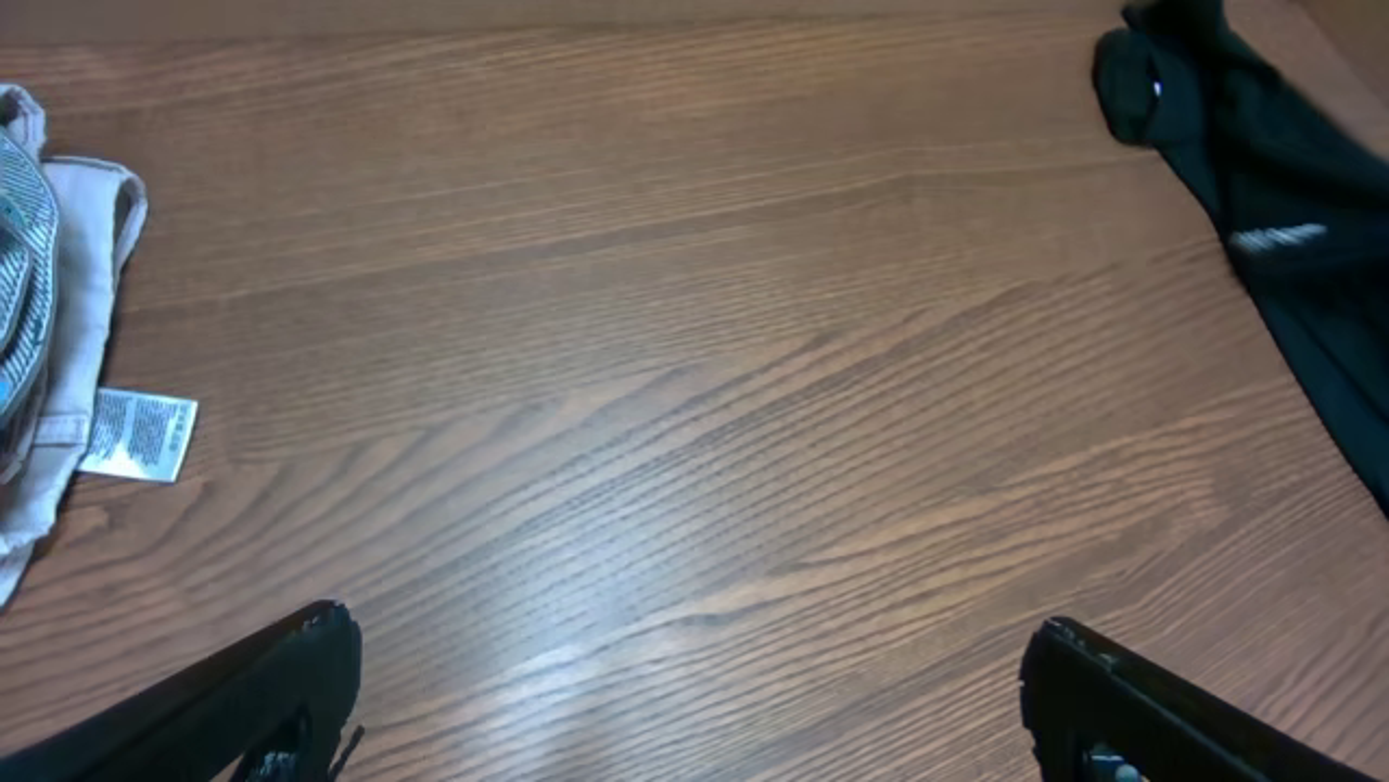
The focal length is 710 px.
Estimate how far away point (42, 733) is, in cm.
25.9
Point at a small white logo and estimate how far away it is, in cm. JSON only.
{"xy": [1262, 240], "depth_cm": 56.8}
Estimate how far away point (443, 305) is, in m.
0.369
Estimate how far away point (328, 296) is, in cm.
35.4
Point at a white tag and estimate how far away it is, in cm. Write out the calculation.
Pixel: (142, 422)
Opposite edges: (132, 476), (144, 394)
Size in pixels = sqrt((144 - 132)^2 + (476 - 394)^2) = 83 px
Physical size: about 3.6 cm
Depth = focal length * physical size / size in pixels = 710 * 3.6 / 83 = 30.8 cm
